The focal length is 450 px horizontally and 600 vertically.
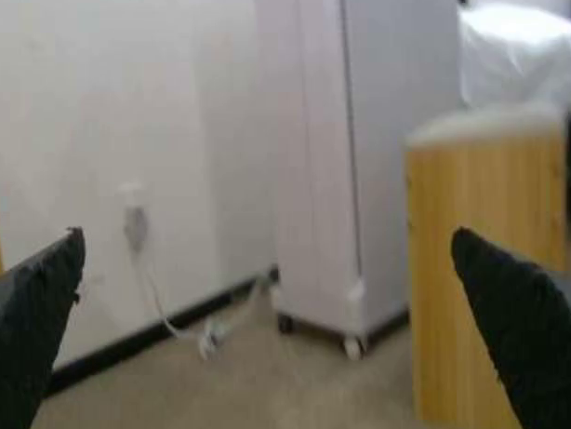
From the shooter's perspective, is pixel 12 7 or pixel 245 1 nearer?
pixel 12 7

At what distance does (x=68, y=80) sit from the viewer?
3.892 ft

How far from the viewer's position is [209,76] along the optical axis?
1520 mm

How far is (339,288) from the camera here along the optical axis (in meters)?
1.16

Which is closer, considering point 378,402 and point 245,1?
point 378,402

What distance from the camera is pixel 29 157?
1.12m

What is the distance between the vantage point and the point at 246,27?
1.63 metres

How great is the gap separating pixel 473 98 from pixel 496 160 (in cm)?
134.2

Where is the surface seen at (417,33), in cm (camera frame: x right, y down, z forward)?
(33.6, -35.0, 123.8)

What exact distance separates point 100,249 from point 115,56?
1.391ft

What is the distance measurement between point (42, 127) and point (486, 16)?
1.85 m

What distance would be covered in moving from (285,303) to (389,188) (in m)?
0.38

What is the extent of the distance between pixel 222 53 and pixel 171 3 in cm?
22.0

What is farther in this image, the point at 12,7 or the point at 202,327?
the point at 202,327

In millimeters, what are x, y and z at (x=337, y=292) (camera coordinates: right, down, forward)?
(127, 150, 1164)

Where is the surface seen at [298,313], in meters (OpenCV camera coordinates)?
(0.034, 0.209, 1.272)

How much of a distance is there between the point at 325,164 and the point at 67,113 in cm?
70.4

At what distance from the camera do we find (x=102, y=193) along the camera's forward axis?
126.1 cm

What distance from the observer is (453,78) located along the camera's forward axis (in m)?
1.38

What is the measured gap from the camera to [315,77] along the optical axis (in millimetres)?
1104

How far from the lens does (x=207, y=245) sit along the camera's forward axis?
5.055 ft
